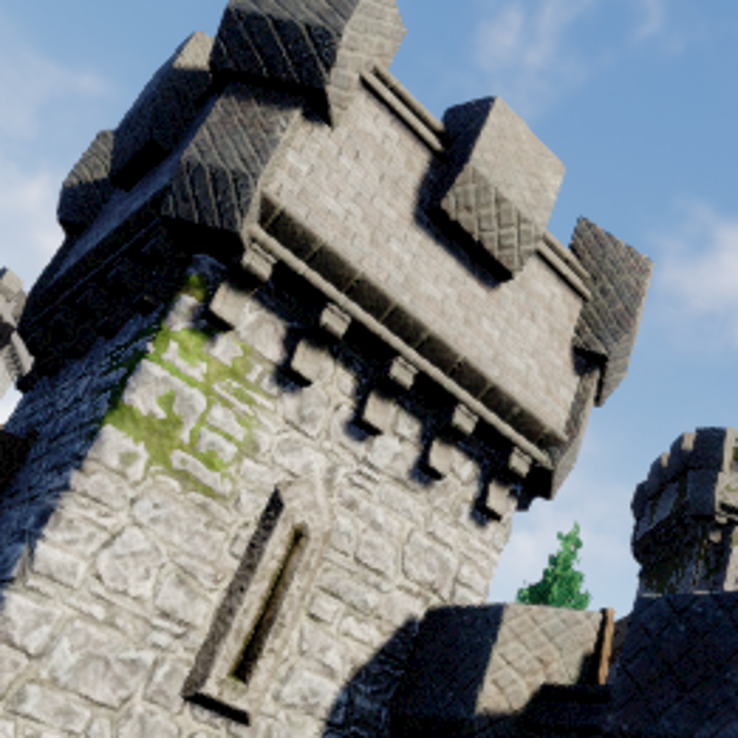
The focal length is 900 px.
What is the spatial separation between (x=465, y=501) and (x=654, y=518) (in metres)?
28.7

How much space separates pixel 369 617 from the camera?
9.77 m

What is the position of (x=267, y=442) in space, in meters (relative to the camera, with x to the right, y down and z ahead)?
(-0.99, 0.81, 9.60)

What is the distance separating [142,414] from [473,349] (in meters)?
3.96

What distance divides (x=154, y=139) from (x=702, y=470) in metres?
27.4

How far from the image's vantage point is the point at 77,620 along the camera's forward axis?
26.7ft

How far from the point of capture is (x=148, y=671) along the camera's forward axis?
27.4 ft

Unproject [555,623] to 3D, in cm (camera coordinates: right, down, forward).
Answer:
(202, 275, 929)

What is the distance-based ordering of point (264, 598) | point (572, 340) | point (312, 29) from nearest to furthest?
1. point (264, 598)
2. point (312, 29)
3. point (572, 340)

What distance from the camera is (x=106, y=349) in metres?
10.6

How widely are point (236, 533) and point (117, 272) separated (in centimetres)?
336

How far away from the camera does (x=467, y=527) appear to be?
10874 millimetres

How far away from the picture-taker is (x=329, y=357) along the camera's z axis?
10.3m

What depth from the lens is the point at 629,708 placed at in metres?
6.98

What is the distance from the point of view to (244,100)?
10.2m

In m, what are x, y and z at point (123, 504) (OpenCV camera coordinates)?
(-2.18, 1.29, 8.60)

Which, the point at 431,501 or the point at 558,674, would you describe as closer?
the point at 558,674

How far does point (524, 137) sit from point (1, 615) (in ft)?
25.9

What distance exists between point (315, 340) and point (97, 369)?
233 centimetres

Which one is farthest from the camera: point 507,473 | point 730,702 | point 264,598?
point 507,473

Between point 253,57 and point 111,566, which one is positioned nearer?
point 111,566

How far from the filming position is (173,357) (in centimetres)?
925

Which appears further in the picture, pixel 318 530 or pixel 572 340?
pixel 572 340
